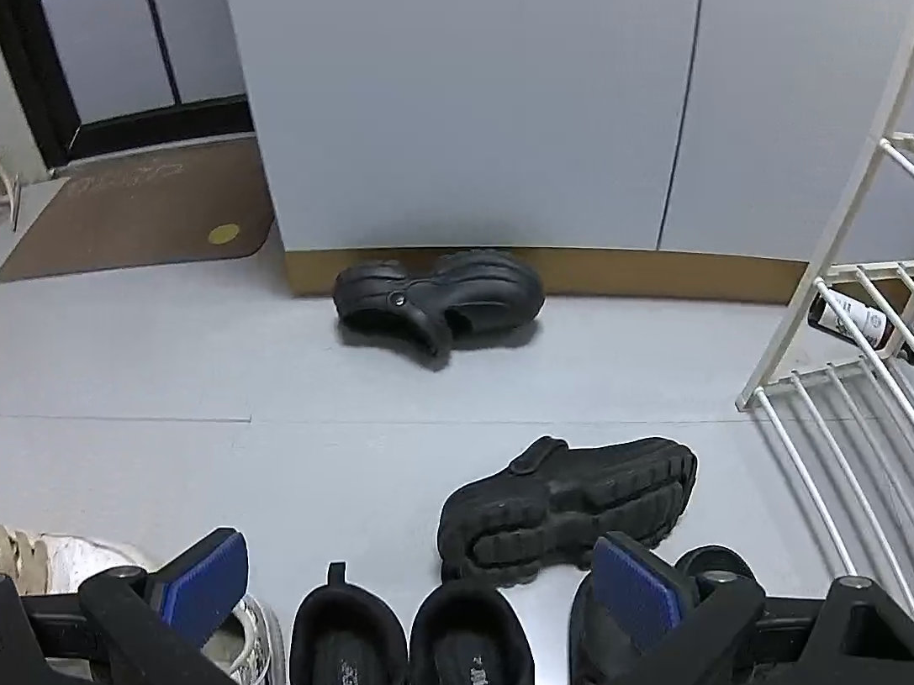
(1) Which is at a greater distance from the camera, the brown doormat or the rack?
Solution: the brown doormat
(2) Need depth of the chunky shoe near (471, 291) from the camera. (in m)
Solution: roughly 0.727 meters
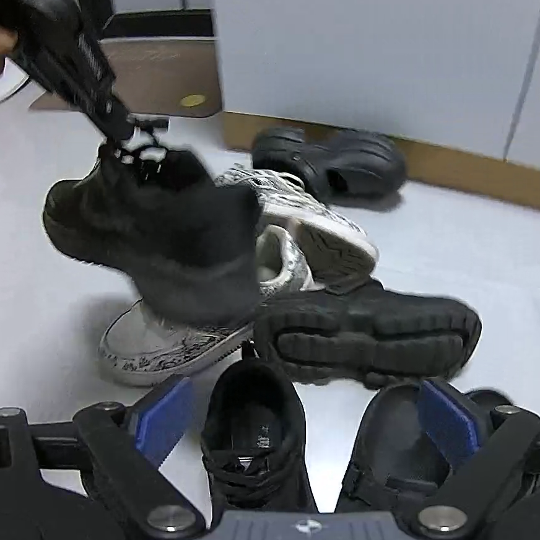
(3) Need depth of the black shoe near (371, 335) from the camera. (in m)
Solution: roughly 0.508 meters
